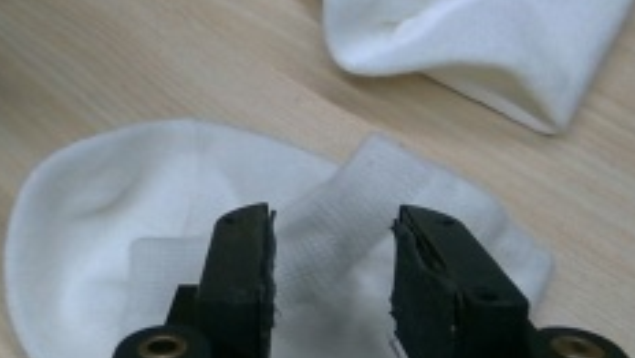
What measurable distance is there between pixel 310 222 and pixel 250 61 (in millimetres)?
75

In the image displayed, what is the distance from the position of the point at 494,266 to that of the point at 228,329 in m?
0.035

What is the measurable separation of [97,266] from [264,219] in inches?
2.52

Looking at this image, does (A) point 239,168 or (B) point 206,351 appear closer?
(B) point 206,351

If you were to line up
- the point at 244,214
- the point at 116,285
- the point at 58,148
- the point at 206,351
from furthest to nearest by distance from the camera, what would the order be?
the point at 58,148
the point at 116,285
the point at 244,214
the point at 206,351

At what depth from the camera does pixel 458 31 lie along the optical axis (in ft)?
0.505

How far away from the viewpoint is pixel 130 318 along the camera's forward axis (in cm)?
12.1

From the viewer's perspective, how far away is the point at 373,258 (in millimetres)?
106

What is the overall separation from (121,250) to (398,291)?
0.074 metres

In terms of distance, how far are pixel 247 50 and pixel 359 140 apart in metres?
0.044

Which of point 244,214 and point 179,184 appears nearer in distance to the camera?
point 244,214

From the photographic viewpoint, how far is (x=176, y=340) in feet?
0.216

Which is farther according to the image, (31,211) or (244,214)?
(31,211)

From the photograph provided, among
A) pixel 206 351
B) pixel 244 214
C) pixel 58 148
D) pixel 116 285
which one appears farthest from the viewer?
pixel 58 148

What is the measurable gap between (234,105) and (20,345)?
0.262 ft

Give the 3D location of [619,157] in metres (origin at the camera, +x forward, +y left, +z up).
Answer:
(0.155, -0.076, 0.005)

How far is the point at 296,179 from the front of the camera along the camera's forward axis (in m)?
0.145

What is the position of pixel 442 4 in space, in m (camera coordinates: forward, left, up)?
(0.163, -0.033, 0.046)

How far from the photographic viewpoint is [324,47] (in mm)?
173

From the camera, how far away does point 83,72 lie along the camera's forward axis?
168 millimetres

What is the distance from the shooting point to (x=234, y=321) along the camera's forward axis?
0.222ft

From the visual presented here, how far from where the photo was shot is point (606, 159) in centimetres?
15.4

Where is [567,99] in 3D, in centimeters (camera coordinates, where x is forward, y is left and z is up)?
(15.1, -6.1, 1.9)
